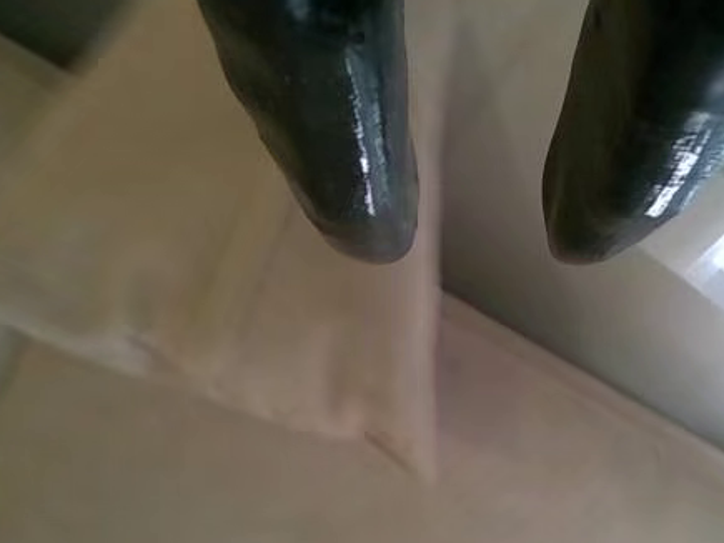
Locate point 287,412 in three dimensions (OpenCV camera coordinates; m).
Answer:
(-0.041, 0.078, 0.369)

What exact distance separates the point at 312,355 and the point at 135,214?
11.5 centimetres

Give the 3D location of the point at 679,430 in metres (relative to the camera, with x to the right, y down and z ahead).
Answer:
(0.402, 0.201, 0.800)

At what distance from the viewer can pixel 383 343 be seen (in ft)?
1.249

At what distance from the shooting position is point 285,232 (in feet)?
1.224

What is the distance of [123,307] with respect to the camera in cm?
33.7

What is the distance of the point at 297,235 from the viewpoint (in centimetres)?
37.5

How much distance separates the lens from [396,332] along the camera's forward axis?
389mm

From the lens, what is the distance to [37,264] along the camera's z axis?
0.330m

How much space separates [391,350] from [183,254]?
0.125m

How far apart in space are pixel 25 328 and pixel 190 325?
0.076 meters

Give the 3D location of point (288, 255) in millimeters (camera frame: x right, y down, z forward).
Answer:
(-39, -8, 369)

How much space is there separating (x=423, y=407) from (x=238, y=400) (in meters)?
0.108

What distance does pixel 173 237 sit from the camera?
35.0cm

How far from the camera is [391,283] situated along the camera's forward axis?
398 mm

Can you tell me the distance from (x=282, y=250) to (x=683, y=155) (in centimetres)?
31.3

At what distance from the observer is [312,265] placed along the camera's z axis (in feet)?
1.224
